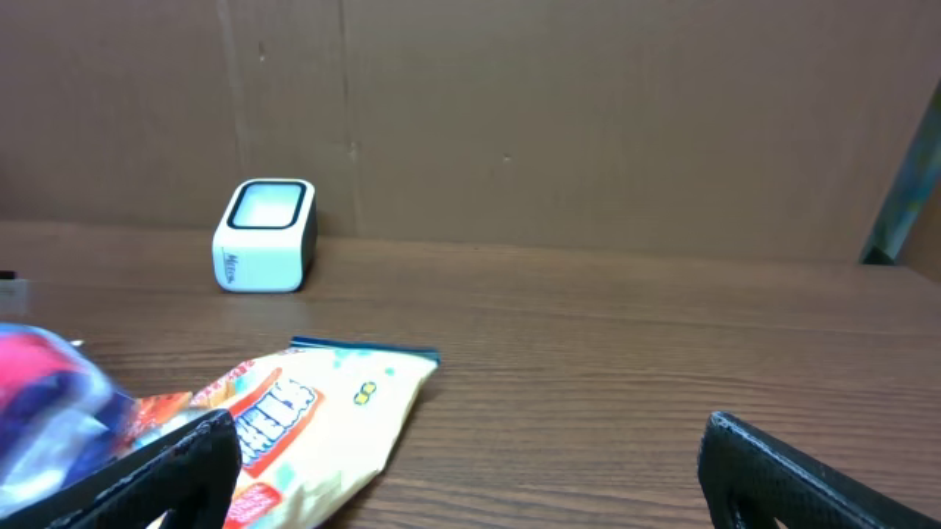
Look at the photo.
How should I move, left or right, to get my gripper in line with the red-purple packet at pixel <36, 397>?
[A] left [B] right
-> A
How far in the gripper's pointing direction does the red-purple packet at pixel <36, 397> lie beyond the fingertips?
[A] 8.3 in [B] 15.5 in [C] 4.5 in [D] 28.8 in
-> C
